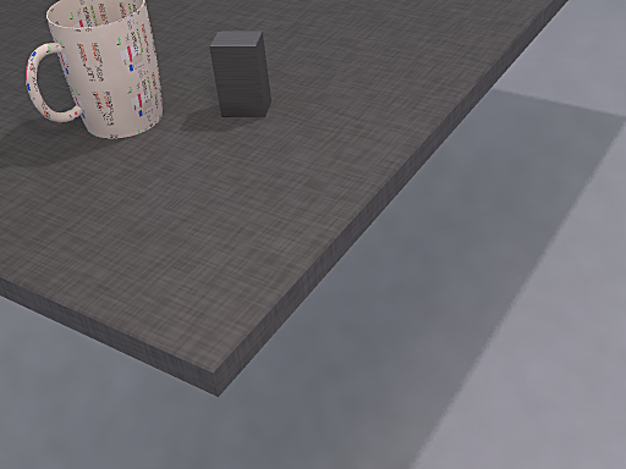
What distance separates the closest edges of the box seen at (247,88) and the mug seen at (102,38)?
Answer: 6 cm
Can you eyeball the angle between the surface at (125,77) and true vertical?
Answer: 2°
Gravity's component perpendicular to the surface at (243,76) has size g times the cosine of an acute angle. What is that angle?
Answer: 90°
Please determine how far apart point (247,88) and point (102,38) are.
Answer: 15 cm
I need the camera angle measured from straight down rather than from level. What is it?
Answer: 52°
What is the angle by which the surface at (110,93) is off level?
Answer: 87°
